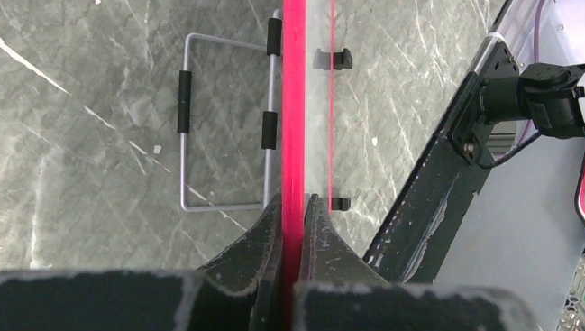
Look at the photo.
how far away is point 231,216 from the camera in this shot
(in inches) Point 231,216 sits about 14.4 inches away.
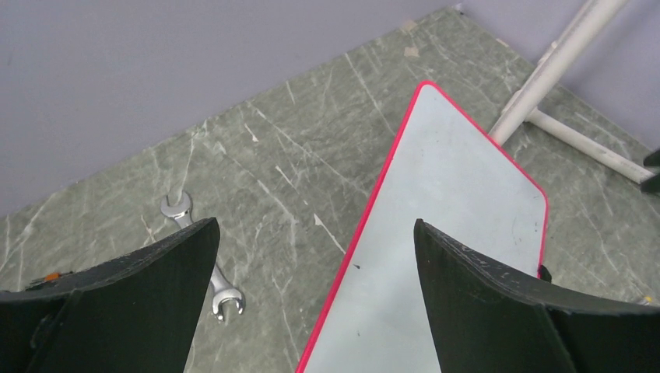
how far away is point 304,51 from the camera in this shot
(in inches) Point 304,51 sits about 25.7 inches away.
